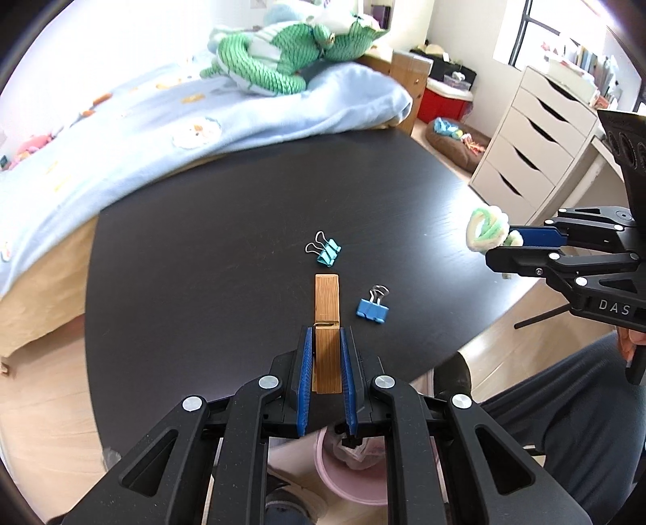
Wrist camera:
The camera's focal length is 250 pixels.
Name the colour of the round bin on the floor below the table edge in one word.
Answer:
Pink
Which one's further back, the spot at (240, 133) or the wooden clothespin near (327, 311)?
Answer:
In this photo, of the spot at (240, 133) and the wooden clothespin near (327, 311), the more distant one is the spot at (240, 133).
How much more distant from the viewpoint is the light blue blanket near (162, 133) than the black table near (202, 242) in m?
Answer:
Measured from the camera, the light blue blanket near (162, 133) sits behind the black table near (202, 242) by 0.058 meters.
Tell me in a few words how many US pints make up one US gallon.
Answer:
8 pints
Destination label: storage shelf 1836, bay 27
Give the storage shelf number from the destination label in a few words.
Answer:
Shelf 1836
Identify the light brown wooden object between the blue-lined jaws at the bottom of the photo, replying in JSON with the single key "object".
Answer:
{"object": "clothespin"}
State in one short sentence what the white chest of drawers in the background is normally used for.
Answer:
It is used for storing clothes and other belongings.
Estimate the camera's range to the blue binder clip near (372, 309). [m]
Answer:
The photo places the blue binder clip near (372, 309) at a depth of 0.220 meters.
